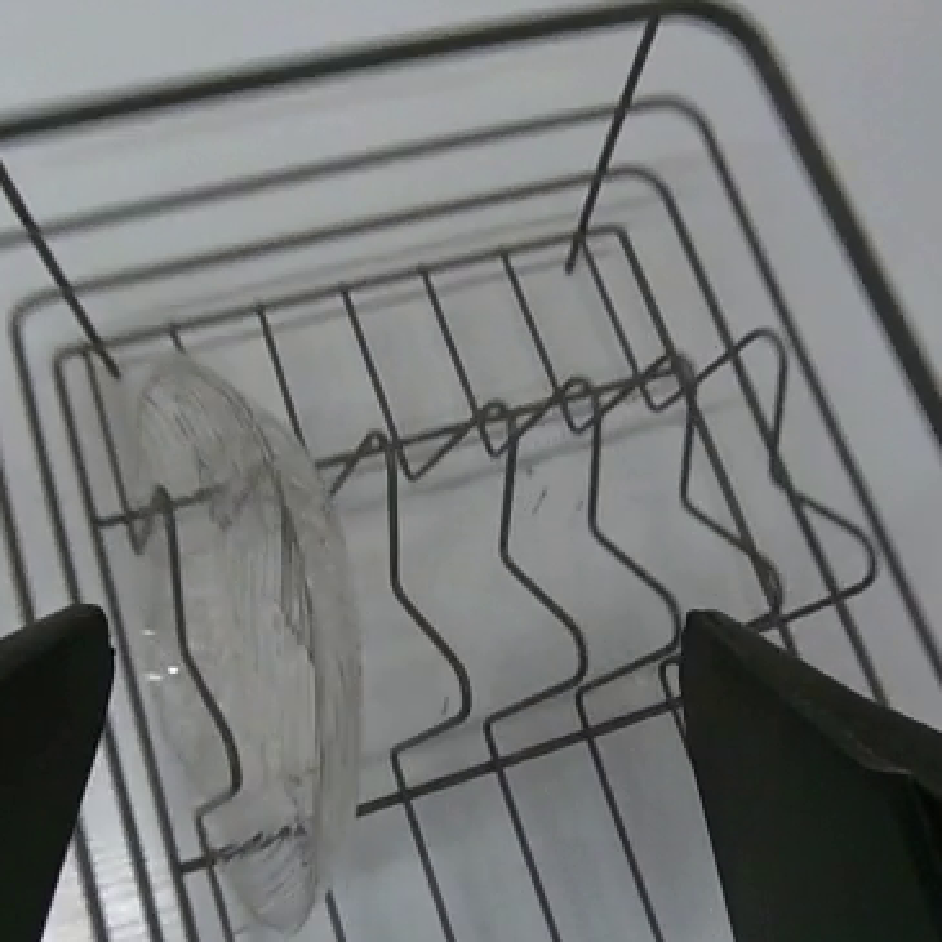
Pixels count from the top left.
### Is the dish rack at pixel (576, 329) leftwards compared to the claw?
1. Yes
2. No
2

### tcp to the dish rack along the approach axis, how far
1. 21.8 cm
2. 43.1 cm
1

